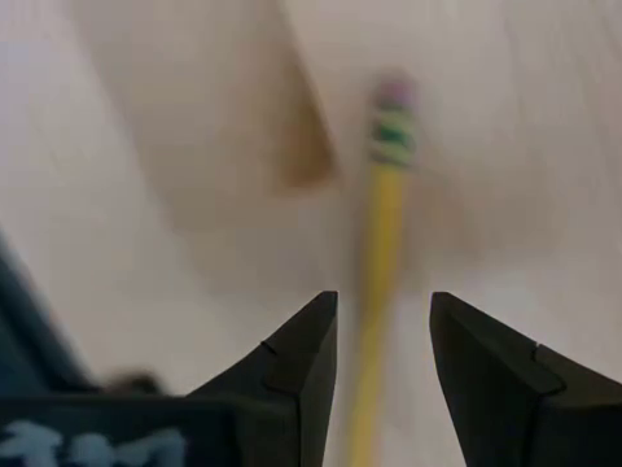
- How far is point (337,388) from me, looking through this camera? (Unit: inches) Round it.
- 5 inches
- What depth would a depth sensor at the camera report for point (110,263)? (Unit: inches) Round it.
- 5 inches
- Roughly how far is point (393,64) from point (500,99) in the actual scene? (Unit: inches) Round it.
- 1 inch
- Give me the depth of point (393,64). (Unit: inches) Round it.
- 4 inches
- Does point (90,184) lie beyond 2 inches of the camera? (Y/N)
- Y
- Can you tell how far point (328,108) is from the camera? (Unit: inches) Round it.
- 4 inches
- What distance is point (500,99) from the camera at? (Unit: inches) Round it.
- 4 inches
